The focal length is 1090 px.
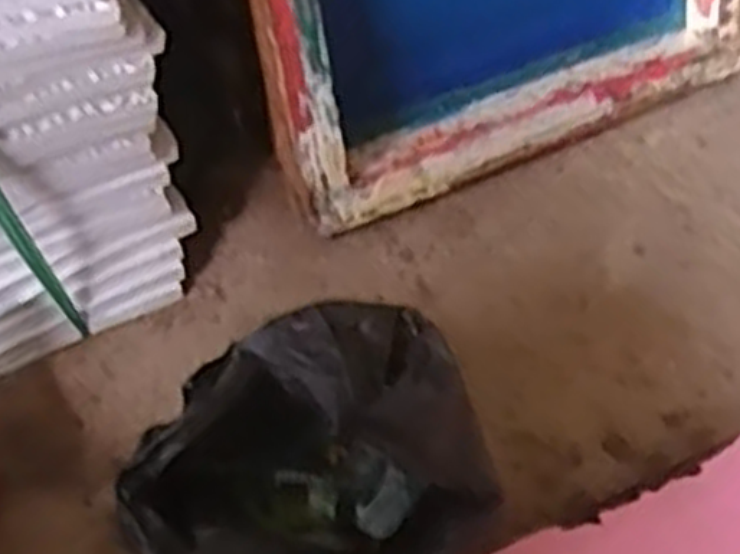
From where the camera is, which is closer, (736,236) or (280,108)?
(280,108)

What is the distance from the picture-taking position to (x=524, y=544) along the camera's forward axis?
0.612 metres

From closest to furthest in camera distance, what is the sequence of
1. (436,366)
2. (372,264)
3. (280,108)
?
(436,366) < (280,108) < (372,264)

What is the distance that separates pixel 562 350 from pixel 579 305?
38mm

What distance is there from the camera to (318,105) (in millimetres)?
680

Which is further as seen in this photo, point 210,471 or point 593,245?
point 593,245

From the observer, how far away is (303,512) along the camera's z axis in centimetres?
58.8

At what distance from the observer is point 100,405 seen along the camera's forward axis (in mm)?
677

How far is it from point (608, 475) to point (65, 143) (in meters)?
0.370

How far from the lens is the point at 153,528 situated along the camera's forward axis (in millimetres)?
515

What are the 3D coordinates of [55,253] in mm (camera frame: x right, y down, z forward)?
(-187, -13, 665)

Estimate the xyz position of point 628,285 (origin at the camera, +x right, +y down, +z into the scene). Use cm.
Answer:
(17.7, 0.6, 73.9)

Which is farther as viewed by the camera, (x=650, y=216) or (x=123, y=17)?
(x=650, y=216)

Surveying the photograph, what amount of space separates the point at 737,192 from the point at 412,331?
35.2 cm

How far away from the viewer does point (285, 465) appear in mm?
607

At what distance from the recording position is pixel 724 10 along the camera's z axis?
781 mm

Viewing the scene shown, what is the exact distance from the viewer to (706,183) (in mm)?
781

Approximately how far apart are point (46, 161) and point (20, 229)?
46mm

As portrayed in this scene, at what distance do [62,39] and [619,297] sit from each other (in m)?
0.390

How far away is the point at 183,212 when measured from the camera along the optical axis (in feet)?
2.314

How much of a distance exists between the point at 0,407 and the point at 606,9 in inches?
19.49

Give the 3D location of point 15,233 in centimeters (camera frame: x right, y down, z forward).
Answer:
(-19.9, -2.4, 63.0)

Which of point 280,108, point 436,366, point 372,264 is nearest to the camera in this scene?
point 436,366
